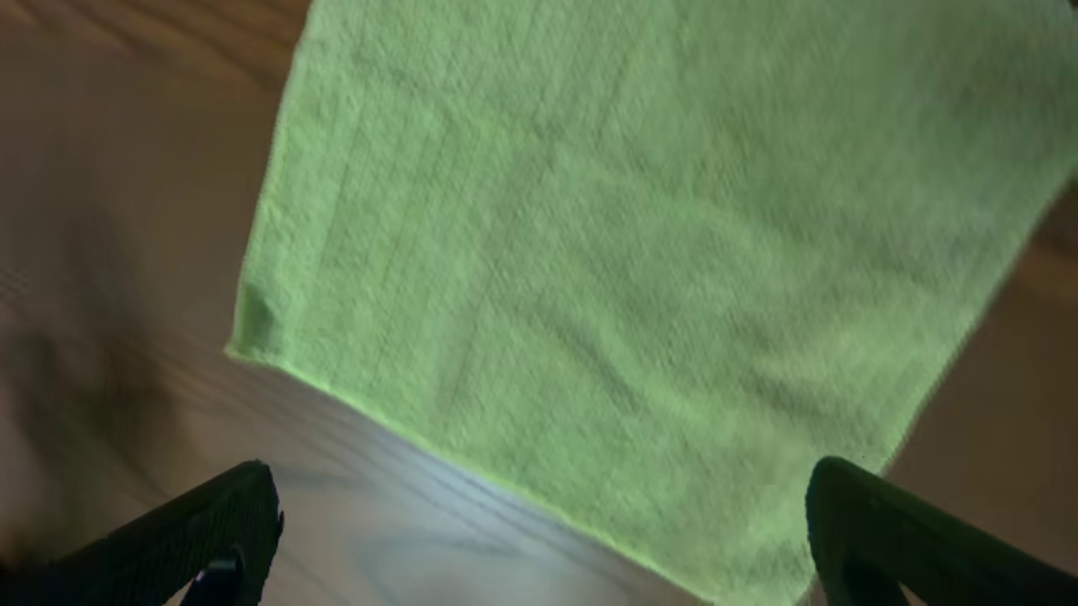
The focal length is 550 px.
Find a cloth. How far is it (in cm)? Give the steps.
Position in the image: (640, 253)
Edge pixels: (238, 302), (986, 302)
Size in pixels = 986 - 238 = 748 px
Physical size ≈ 33.9 cm
Depth = focal length · physical size / size in pixels = 550 · 33.9 / 748 = 24.9 cm
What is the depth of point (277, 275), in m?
0.29
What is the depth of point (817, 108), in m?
0.20
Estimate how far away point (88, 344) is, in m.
0.34
